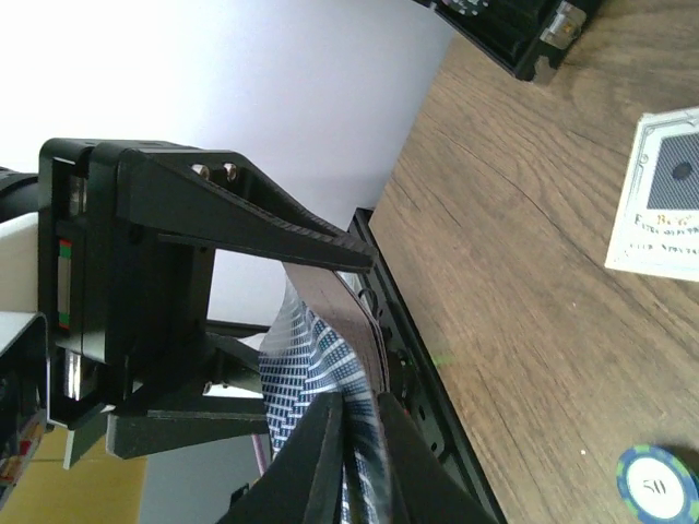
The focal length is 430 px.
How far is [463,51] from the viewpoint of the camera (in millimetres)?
467

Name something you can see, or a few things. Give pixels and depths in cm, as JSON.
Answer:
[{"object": "top card", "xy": [317, 360], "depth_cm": 10.8}, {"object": "white printed card", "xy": [661, 191], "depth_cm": 22.9}]

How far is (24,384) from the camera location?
0.109m

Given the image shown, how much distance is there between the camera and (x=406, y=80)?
1.877 ft

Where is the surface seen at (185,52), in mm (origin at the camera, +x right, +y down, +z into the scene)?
(-190, -245, 495)

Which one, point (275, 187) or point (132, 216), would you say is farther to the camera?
point (275, 187)

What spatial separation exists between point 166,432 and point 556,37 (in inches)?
14.05

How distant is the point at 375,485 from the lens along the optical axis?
7.3 centimetres

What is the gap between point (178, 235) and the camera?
129mm

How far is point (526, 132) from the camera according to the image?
358mm

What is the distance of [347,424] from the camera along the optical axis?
0.280 feet

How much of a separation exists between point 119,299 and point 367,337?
0.084 metres

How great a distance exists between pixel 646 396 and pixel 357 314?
22.0 cm

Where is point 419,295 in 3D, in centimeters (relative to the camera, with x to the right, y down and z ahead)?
(8.0, 3.7, 47.1)

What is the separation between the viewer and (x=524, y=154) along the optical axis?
1.170ft

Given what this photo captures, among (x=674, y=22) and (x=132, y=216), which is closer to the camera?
(x=132, y=216)

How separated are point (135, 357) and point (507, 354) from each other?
279mm

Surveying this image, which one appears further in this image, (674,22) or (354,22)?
(354,22)
